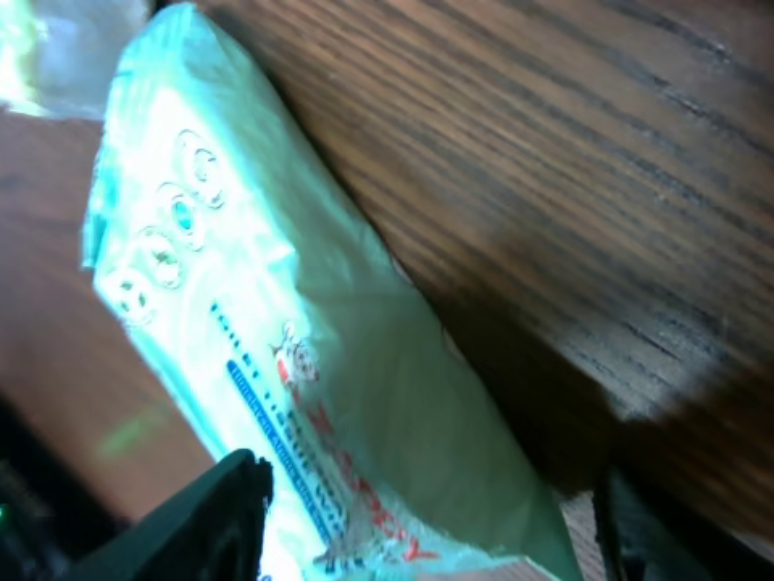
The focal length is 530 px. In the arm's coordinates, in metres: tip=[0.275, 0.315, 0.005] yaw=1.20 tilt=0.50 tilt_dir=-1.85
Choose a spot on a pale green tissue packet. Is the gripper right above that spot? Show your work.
Pale green tissue packet: pixel (289, 336)
Where the gripper would land: (442, 480)
Offset right in the image ~ -0.028 m
Offset up in the image ~ 0.026 m
Image right, in the arm's axes = (cos(yaw), sin(yaw)) = (cos(1.20), sin(1.20)) = (0.362, 0.932)
Image up, in the arm's axes = (-sin(yaw), cos(yaw)) = (-0.932, 0.362)
Move = offset right * image right + offset up * image up = -0.028 * (0.362, 0.932) + 0.026 * (-0.932, 0.362) = (-0.034, -0.017) m
Target = tip + move = (0.275, 0.315) + (-0.034, -0.017) = (0.241, 0.298) m
Distance to move = sqrt((-0.034)**2 + (-0.017)**2) = 0.038 m
Lined up (within 0.02 m)? 0.038 >= 0.02, so no
